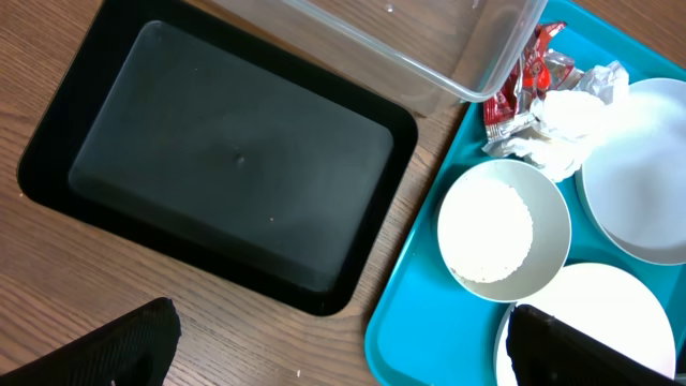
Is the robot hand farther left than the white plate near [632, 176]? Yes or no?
Yes
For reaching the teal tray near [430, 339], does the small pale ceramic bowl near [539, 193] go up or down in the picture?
Down
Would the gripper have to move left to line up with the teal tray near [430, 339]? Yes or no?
No
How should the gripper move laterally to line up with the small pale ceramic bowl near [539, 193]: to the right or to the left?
Right
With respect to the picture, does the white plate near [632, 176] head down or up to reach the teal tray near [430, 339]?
Down
